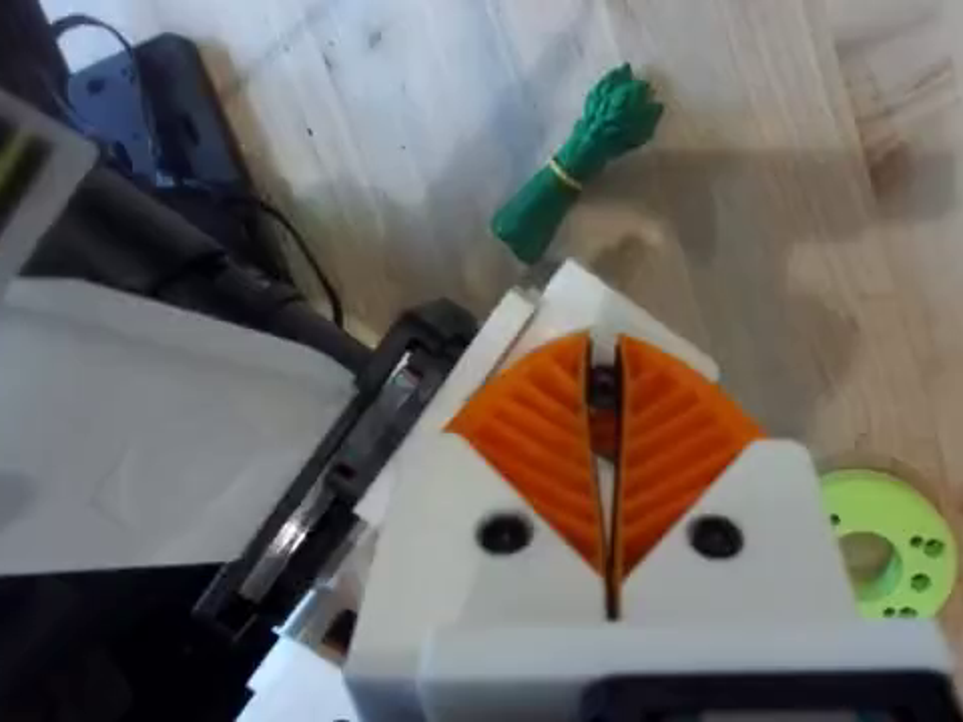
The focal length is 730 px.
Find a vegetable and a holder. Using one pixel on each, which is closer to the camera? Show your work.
Vegetable: at (580, 149), depth: about 33.4 cm
Holder: at (368, 436), depth: about 18.5 cm
Depths: 18.5 < 33.4
Closer: holder
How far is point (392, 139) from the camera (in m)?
0.367
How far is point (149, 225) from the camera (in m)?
0.194
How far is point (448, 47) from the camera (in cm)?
35.4
